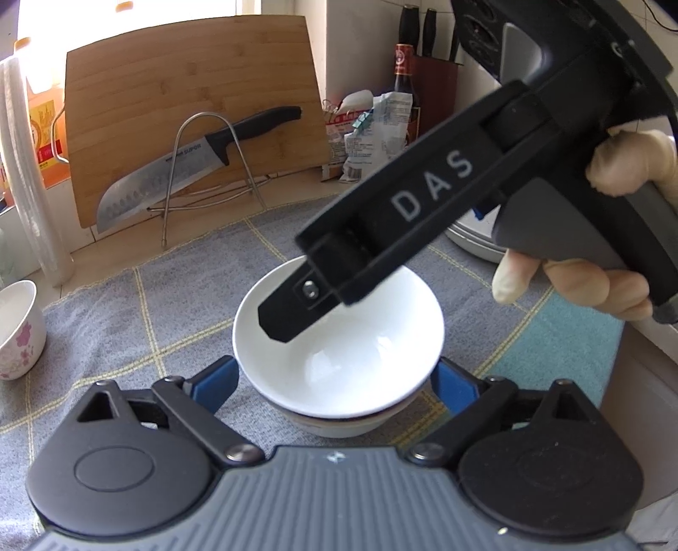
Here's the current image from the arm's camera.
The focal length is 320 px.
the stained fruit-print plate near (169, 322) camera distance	stained fruit-print plate not visible
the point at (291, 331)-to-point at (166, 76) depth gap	17.3 cm
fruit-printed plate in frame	no
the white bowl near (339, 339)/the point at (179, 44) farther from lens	the point at (179, 44)
